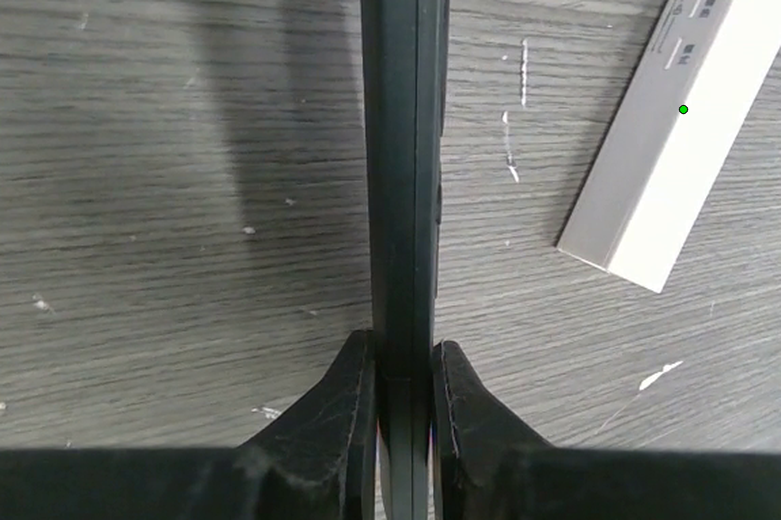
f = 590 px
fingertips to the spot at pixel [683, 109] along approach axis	6 cm
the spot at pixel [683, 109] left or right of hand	right
